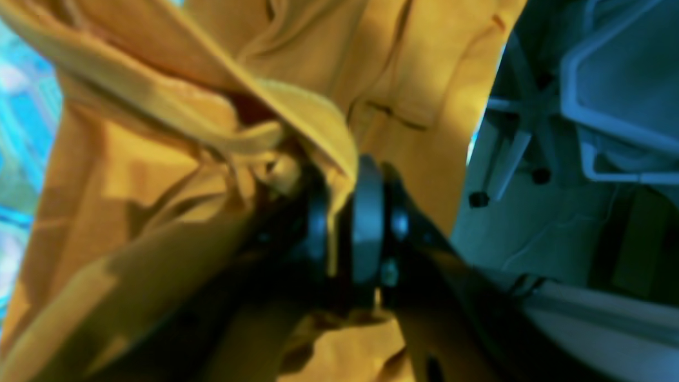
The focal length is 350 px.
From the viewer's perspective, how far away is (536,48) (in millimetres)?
1443

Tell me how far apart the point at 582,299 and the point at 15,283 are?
10.55 inches

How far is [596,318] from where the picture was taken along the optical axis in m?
0.187

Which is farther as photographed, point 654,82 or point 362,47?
point 654,82

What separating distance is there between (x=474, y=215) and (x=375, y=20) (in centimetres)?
129.0

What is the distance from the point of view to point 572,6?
1379 mm

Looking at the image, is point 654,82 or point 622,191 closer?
point 654,82

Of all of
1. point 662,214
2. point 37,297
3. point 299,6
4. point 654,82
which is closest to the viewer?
point 37,297

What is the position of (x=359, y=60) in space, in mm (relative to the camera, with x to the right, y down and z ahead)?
(11, -66, 183)

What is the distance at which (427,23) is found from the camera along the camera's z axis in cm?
19.4

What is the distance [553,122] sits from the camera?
123.7cm

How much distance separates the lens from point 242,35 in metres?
0.148

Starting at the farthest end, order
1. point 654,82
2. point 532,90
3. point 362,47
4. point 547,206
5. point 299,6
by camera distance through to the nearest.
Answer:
point 547,206
point 532,90
point 654,82
point 362,47
point 299,6

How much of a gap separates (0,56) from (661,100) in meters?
1.135

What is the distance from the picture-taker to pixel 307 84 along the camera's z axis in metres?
0.160

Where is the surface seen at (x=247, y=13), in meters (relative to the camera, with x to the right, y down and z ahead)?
(-0.037, -0.072, 0.148)

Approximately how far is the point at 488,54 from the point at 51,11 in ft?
0.685

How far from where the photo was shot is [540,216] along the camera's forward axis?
1553 mm

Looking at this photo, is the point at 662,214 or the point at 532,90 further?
the point at 662,214

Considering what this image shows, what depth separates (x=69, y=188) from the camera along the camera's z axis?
0.396ft

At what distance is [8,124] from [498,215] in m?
1.515

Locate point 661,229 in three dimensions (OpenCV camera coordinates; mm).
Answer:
(1791, 213, 1835)

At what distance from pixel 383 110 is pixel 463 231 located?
125.2 cm
